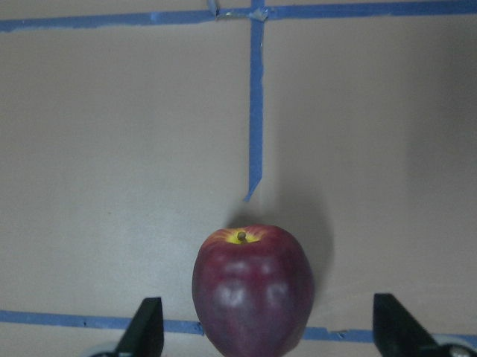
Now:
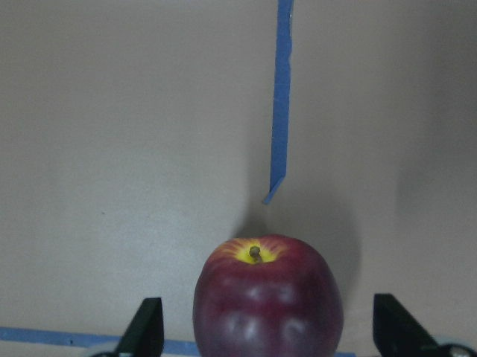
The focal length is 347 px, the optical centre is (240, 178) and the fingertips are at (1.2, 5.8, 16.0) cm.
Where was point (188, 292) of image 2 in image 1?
[183, 278]
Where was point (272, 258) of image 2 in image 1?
[256, 239]
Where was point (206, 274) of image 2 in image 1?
[202, 255]
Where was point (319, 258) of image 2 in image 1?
[294, 240]
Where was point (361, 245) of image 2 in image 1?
[333, 234]
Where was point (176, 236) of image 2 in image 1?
[171, 231]
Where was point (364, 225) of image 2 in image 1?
[332, 218]
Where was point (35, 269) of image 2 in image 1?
[52, 262]
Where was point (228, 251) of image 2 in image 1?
[219, 237]
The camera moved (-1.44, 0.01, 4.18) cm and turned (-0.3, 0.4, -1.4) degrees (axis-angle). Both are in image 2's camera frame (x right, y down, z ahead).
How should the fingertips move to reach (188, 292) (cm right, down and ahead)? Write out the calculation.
Same point in image 1: (183, 278)
Lens distortion: small
Corrected for the turn = (183, 278) rotated by (0.3, -0.4, 1.4) degrees = (178, 275)
Shift in y = 275 - 292 = -17 px
Pixels from centre = 275 - 178 = 97 px
Depth = (focal length * move down - pixels from centre * move ahead) / shift = (347 * 0.01 - 97 * 4.18) / (-17) = (3.47 - 405.46) / (-17) = -401.99 / (-17) = 23.6 cm
Right of the camera = (x - centre x) * depth / focal length = (188 - 240) * 23.6 / 347 = -3.5 cm
Down from the camera = (y - centre y) * depth / focal length = (292 - 178) * 23.6 / 347 = 7.8 cm
Offset = (right, down, depth) - fingertips = (-3.5, 7.8, 23.6) - (1.2, 5.8, 16.0) = (-4.7, 2.0, 7.6) cm
Between the fingers? no
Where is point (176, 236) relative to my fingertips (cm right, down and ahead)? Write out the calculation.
Same point in image 1: (171, 231)
Lens distortion: small
Corrected for the turn = (171, 231) rotated by (0.3, -0.4, 1.4) degrees = (167, 227)
Shift in x = 167 - 176 = -9 px, too small to triangulate
Depth ≈ 22.8 cm
Right of the camera = (x - centre x) * depth / focal length = (176 - 240) * 22.8 / 347 = -4.2 cm
Down from the camera = (y - centre y) * depth / focal length = (236 - 178) * 22.8 / 347 = 3.8 cm
Offset = (right, down, depth) - fingertips = (-4.2, 3.8, 22.8) - (1.2, 5.8, 16.0) = (-5.4, -2.0, 6.8) cm
Between the fingers? no
